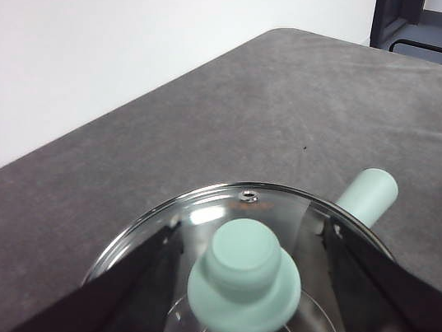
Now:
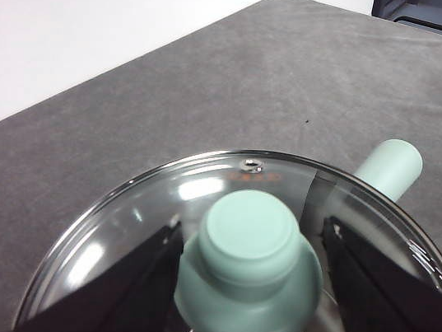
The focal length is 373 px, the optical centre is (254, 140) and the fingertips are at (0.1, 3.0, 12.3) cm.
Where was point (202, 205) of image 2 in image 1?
[208, 229]
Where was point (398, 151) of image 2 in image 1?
[376, 179]
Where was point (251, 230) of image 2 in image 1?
[245, 249]
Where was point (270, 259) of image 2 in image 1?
[258, 270]
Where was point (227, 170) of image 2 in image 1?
[229, 200]
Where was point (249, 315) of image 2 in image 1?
[245, 312]
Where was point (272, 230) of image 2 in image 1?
[260, 248]
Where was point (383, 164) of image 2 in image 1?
[362, 191]
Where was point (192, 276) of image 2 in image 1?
[202, 284]
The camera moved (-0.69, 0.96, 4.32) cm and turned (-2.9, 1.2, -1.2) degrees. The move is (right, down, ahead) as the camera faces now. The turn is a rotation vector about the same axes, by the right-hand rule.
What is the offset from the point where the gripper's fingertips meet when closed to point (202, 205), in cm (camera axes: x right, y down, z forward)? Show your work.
In image 1: (208, 229)
Lens distortion: small
Without the rotation = (208, 229) rotated by (2.9, -1.2, 1.2) degrees = (199, 208)
Shift in x = 199 − 202 = -3 px, too small to triangulate
Estimated depth ≈ 18.5 cm
Right of the camera = (x − centre x) × depth / focal length = (202 − 254) × 18.5 / 373 = -2.6 cm
Down from the camera = (y − centre y) × depth / focal length = (205 − 140) × 18.5 / 373 = 3.2 cm
From the fingertips = (right, down, depth) − fingertips = (-2.6, 3.2, 18.5) − (0.1, 3.0, 12.3) = (-2.7, 0.2, 6.2) cm
Would the fingertips close on that exact spot? no
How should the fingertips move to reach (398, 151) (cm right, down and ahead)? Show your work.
In image 1: (376, 179)
Lens distortion: small
Without the rotation = (376, 179) rotated by (2.9, -1.2, 1.2) degrees = (366, 162)
Shift in x = 366 − 398 = -32 px
Pixels from centre = 366 − 254 = 112 px
Depth = (focal length × move right − pixels from centre × move ahead) / shift = (373 × (-0.69) − 112 × 4.32) / (-32) = (-257.37 − 483.84) / (-32) = -741.21 / (-32) = 23.2 cm
Right of the camera = (x − centre x) × depth / focal length = (398 − 254) × 23.2 / 373 = 9.0 cm
Down from the camera = (y − centre y) × depth / focal length = (151 − 140) × 23.2 / 373 = 0.7 cm
From the fingertips = (right, down, depth) − fingertips = (9.0, 0.7, 23.2) − (0.1, 3.0, 12.3) = (8.9, -2.3, 10.9) cm
Would the fingertips close on that exact spot? no
